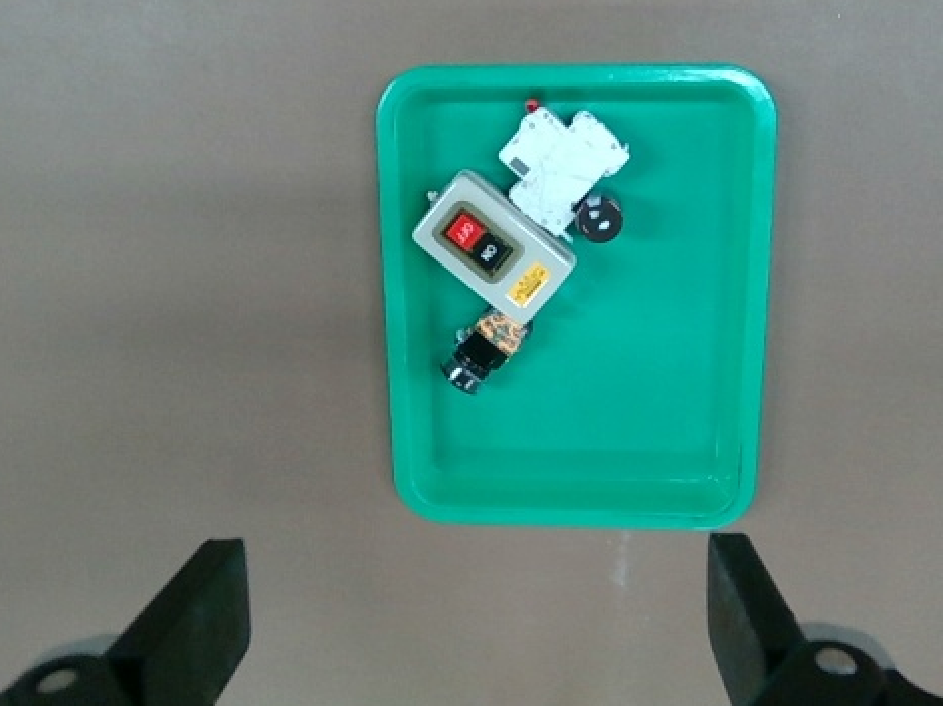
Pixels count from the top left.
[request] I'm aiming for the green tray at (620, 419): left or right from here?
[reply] right
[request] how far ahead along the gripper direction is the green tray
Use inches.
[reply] approximately 16.2 inches
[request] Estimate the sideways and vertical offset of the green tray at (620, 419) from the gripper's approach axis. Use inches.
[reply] 3.0 inches to the right and 3.8 inches down
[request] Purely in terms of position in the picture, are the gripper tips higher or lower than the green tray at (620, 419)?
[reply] lower
